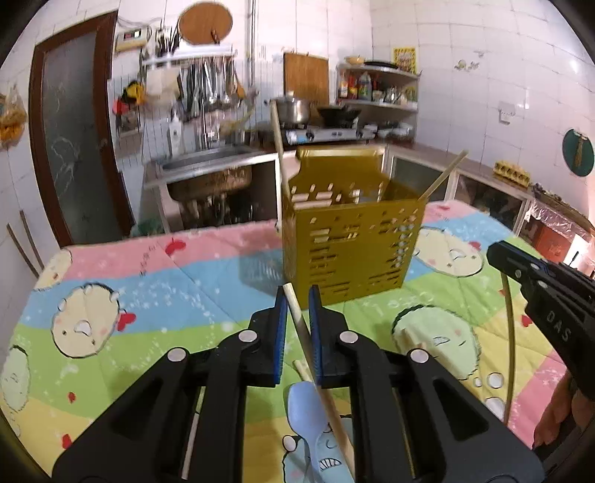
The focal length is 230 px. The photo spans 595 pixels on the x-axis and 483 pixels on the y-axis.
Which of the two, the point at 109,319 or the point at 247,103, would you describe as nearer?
the point at 109,319

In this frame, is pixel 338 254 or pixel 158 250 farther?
pixel 158 250

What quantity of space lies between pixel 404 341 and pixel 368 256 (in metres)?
0.104

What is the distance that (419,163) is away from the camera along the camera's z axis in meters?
1.319

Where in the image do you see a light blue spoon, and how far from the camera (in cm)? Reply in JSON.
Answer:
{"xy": [313, 424], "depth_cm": 14.3}

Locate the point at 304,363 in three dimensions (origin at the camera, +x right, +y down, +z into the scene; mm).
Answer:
(7, 122, 197)

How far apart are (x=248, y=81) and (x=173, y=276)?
146.0 cm

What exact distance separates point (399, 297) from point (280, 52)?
69.56 inches

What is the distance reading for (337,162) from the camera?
25.4 cm

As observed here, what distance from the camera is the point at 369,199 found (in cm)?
29.3

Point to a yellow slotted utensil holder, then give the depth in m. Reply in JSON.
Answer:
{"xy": [350, 230], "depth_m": 0.215}

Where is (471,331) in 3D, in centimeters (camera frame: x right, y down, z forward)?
(21.4, 11.6, 20.3)

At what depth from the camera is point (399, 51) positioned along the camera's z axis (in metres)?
1.471

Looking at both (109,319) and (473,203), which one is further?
(473,203)

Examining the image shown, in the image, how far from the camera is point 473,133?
1.307m

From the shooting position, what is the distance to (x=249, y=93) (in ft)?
4.198

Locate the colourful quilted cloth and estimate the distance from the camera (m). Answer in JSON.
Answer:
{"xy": [156, 289], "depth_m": 0.267}

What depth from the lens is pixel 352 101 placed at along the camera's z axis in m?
1.669

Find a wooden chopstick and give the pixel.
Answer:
[302,328]

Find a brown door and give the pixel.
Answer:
[75, 141]

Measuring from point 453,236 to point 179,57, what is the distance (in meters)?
1.511

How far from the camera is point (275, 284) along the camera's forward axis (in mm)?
289

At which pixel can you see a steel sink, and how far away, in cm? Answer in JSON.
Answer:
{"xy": [208, 167], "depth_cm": 87.3}
